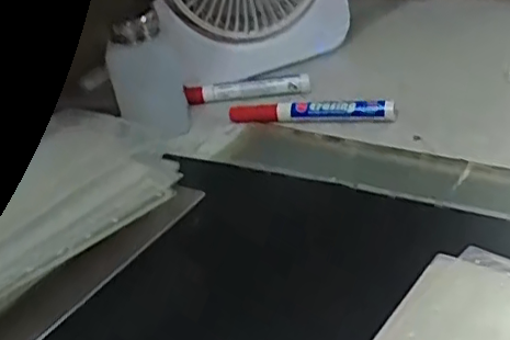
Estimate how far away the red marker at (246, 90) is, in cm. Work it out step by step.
Edge pixels: (185, 96), (310, 83)
Actual size parallel to the image plane ≈ 11.5 cm
Apparent size = sqrt((310 - 185)^2 + (96 - 83)^2) = 126 px
Focal length ≈ 660 px
Distance from the camera = focal length * actual size / apparent size = 660 * 11.5 / 126 = 60.2 cm
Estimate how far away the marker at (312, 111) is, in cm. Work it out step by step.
Edge pixels: (229, 113), (396, 110)
Actual size parallel to the image plane ≈ 14.0 cm
Apparent size = sqrt((396 - 229)^2 + (113 - 110)^2) = 167 px
Distance from the camera = focal length * actual size / apparent size = 660 * 14.0 / 167 = 55.3 cm
